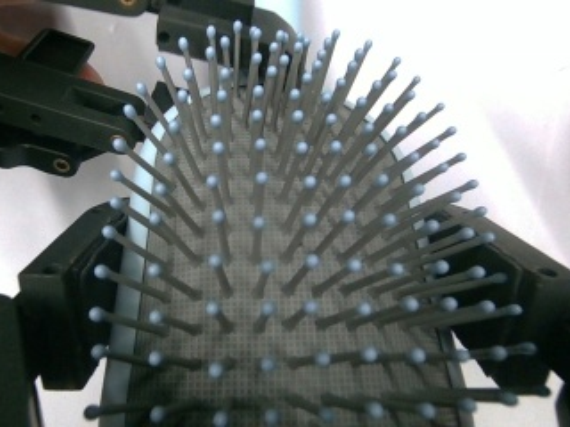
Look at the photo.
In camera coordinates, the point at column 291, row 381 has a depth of 0.066 meters.
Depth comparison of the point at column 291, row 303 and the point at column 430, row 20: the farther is the point at column 430, row 20.
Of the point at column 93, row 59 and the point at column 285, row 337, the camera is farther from the point at column 93, row 59.
